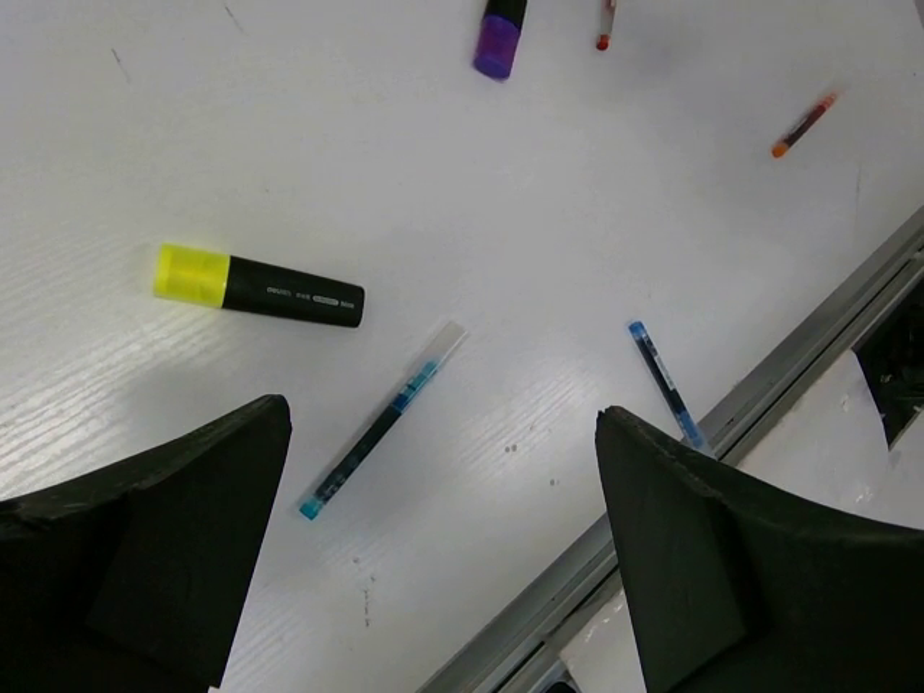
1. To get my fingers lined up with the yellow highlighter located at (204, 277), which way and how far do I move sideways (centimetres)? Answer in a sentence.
The left-right offset of the yellow highlighter located at (204, 277) with respect to the end effector is 12 cm to the left.
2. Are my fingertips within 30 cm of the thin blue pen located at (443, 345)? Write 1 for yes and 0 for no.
1
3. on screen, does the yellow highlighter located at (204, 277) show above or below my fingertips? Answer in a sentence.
In the photo, the yellow highlighter located at (204, 277) is above the fingertips.
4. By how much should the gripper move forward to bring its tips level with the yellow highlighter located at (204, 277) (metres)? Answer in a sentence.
The forward offset of the yellow highlighter located at (204, 277) from the gripper's fingertips along the tool axis is 0.12 m.
